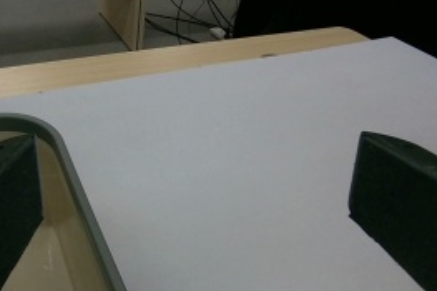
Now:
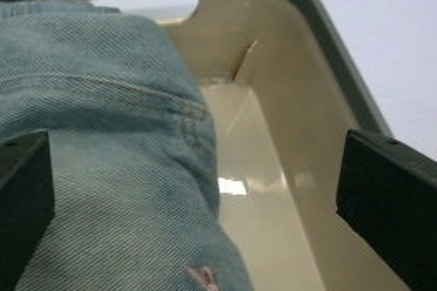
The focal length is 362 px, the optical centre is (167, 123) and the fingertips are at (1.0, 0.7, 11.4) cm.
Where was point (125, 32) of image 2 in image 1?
out of view
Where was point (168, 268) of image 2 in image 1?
out of view
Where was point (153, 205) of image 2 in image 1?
out of view
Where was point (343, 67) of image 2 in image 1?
[76, 198]
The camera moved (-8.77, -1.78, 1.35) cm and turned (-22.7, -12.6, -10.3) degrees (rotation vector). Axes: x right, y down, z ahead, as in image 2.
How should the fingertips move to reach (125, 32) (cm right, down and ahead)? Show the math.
In image 1: out of view, so can't triangulate
Estimated depth ≈ 17.1 cm
Right of the camera = (x - centre x) * depth / focal length = (125 - 167) * 17.1 / 362 = -2.0 cm
Down from the camera = (y - centre y) * depth / focal length = (32 - 123) * 17.1 / 362 = -4.3 cm
From the fingertips = (right, down, depth) - fingertips = (-2.0, -4.3, 17.1) - (1.0, 0.7, 11.4) = (-3.0, -5.0, 5.7) cm
Would closing now pinch that exact spot? no
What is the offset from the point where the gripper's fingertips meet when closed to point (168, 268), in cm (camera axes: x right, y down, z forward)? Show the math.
In image 1: out of view, so can't triangulate
Estimated depth ≈ 12.7 cm
Right of the camera = (x - centre x) * depth / focal length = (168 - 167) * 12.7 / 362 = 0.0 cm
Down from the camera = (y - centre y) * depth / focal length = (268 - 123) * 12.7 / 362 = 5.1 cm
From the fingertips = (right, down, depth) - fingertips = (0.0, 5.1, 12.7) - (1.0, 0.7, 11.4) = (-1.0, 4.4, 1.3) cm
Would closing now pinch that exact spot? no
